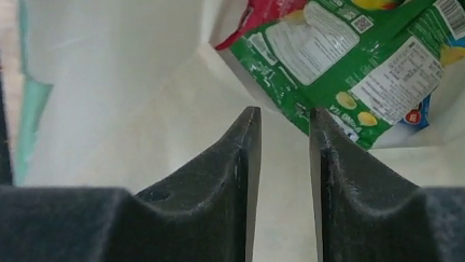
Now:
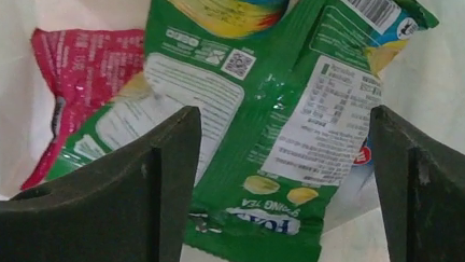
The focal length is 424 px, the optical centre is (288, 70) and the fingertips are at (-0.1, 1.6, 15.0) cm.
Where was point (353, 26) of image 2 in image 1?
[439, 27]
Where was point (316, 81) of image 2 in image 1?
[403, 50]
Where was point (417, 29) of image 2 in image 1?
out of view
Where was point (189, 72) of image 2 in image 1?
[331, 19]
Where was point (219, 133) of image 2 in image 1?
[335, 57]
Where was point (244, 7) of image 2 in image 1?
out of view
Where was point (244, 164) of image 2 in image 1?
[342, 82]
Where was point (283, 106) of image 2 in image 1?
[378, 57]
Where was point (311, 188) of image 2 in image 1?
[374, 116]
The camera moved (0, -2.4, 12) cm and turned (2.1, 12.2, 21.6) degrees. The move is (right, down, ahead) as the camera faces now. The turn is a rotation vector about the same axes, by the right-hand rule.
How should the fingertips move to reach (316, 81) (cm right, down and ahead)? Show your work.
In image 1: (403, 50)
Lens distortion: small
With the camera's turn undone = (403, 50) rotated by (-2.1, -12.2, -21.6) degrees = (300, 43)
Parallax in y = 43 - 81 = -38 px
Pixels from centre = 43 - 70 = -27 px
Depth = (focal length · move down - pixels from centre · move ahead) / parallax = (424 · (-2.4) - (-27) · 12) / (-38) = (-1017.6 - (-324)) / (-38) = -693.6 / (-38) = 18.3 cm
Right of the camera = (x - centre x) · depth / focal length = (316 - 288) · 18.3 / 424 = 1.2 cm
Down from the camera = (y - centre y) · depth / focal length = (81 - 70) · 18.3 / 424 = 0.5 cm
From the fingertips = (right, down, depth) - fingertips = (1.2, 0.5, 18.3) - (-0.1, 1.6, 15.0) = (1.3, -1.1, 3.3) cm
Between the fingers? no
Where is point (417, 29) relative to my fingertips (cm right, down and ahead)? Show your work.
In image 1: out of view, so can't triangulate
Depth ≈ 20.4 cm
Right of the camera = (x - centre x) · depth / focal length = (417 - 288) · 20.4 / 424 = 6.2 cm
Down from the camera = (y - centre y) · depth / focal length = (29 - 70) · 20.4 / 424 = -2.0 cm
From the fingertips = (right, down, depth) - fingertips = (6.2, -2.0, 20.4) - (-0.1, 1.6, 15.0) = (6.3, -3.6, 5.4) cm
Between the fingers? no
